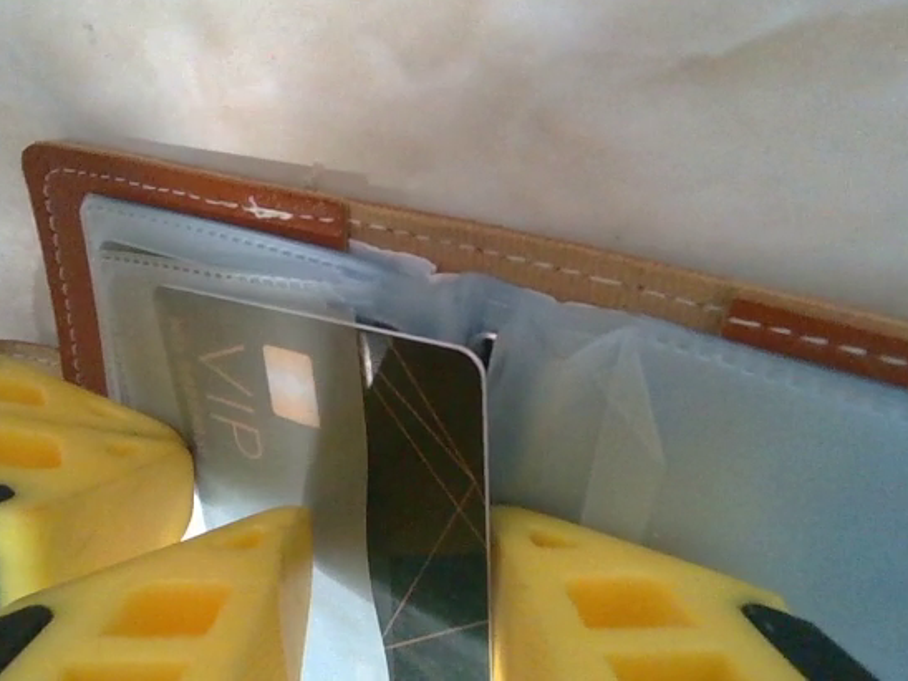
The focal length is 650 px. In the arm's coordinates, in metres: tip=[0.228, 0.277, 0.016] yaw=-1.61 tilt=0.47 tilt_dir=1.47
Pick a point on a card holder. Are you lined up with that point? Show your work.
Card holder: at (194, 201)
Where the gripper would land: (397, 536)
Error right in the image ~ -0.034 m
Error up in the image ~ 0.045 m
Image right, in the arm's axes = (cos(yaw), sin(yaw)) = (cos(-1.61), sin(-1.61)) = (-0.039, -0.999)
Image up, in the arm's axes = (-sin(yaw), cos(yaw)) = (0.999, -0.039)
Move = error right * image right + error up * image up = -0.034 * (-0.039, -0.999) + 0.045 * (0.999, -0.039) = (0.046, 0.032) m
Target = tip + move = (0.228, 0.277) + (0.046, 0.032) = (0.274, 0.309) m
Distance to move = sqrt(0.046**2 + 0.032**2) = 0.056 m
Lined up (within 0.02 m)? 0.056 >= 0.02, so no
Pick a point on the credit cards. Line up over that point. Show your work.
Credit cards: at (423, 466)
Where the gripper would land: (397, 536)
Error right in the image ~ 0.004 m
Error up in the image ~ 0.016 m
Image right, in the arm's axes = (cos(yaw), sin(yaw)) = (cos(-1.61), sin(-1.61)) = (-0.039, -0.999)
Image up, in the arm's axes = (-sin(yaw), cos(yaw)) = (0.999, -0.039)
Move = error right * image right + error up * image up = 0.004 * (-0.039, -0.999) + 0.016 * (0.999, -0.039) = (0.016, -0.005) m
Target = tip + move = (0.228, 0.277) + (0.016, -0.005) = (0.244, 0.272) m
Distance to move = sqrt(0.016**2 + (-0.005)**2) = 0.017 m
Lined up already (within 0.02 m)? 0.017 < 0.02, so yes
